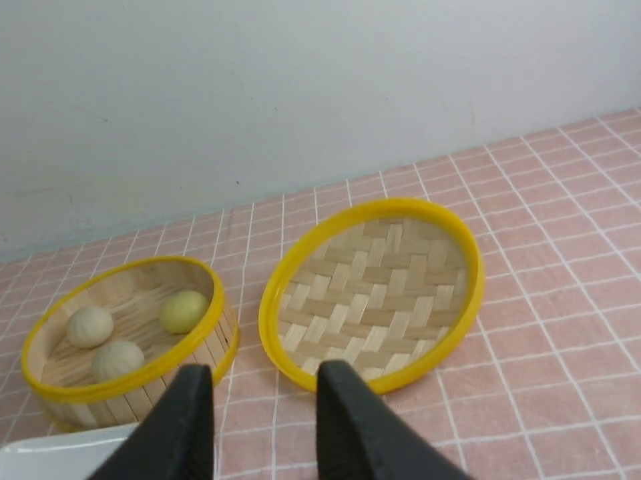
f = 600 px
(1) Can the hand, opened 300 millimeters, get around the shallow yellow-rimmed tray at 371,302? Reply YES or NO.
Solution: YES
